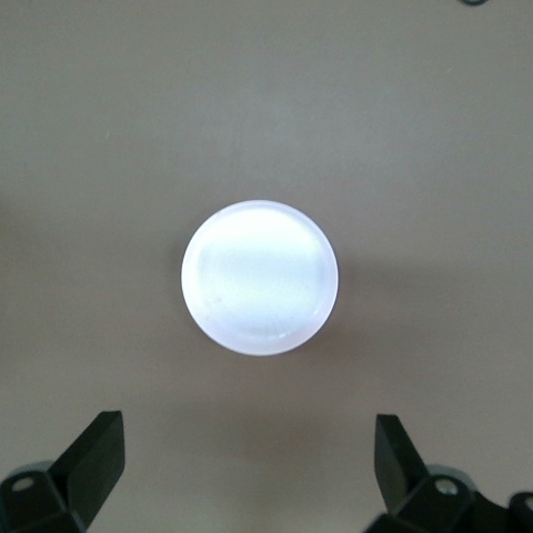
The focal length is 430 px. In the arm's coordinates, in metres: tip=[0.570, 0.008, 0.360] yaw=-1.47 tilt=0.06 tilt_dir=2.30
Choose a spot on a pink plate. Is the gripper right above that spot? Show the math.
Pink plate: at (260, 278)
Going straight down, the gripper lands at: (283, 273)
Gap right in the image ≈ -0.028 m
Gap up in the image ≈ -0.005 m
Image right, in the arm's axes = (cos(yaw), sin(yaw)) = (cos(-1.47), sin(-1.47)) = (0.101, -0.995)
Image up, in the arm's axes = (-sin(yaw), cos(yaw)) = (0.995, 0.101)
Move = gap right × image right + gap up × image up = -0.028 × (0.101, -0.995) + (-0.005) × (0.995, 0.101) = (-0.008, 0.027) m
New position = tip + move = (0.570, 0.008) + (-0.008, 0.027) = (0.562, 0.035) m
Length of the move = √((-0.008)² + 0.027²) = 0.028 m
Lined up (within 0.02 m)? 0.028 ≥ 0.02, so no
